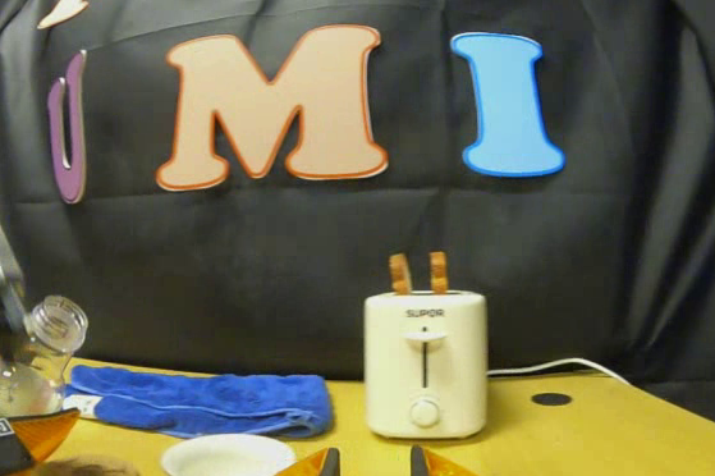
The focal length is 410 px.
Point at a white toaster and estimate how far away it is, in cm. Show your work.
Position in the image: (421, 328)
Endpoints: (365, 364), (486, 364)
Span in the image = 486 - 365 = 121 px
Actual span ≈ 12.7 cm
Distance from the camera = focal length × actual span / span in the image = 410 × 12.7 / 121 = 43.0 cm
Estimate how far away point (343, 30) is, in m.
0.61
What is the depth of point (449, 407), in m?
0.40
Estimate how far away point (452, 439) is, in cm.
41.1
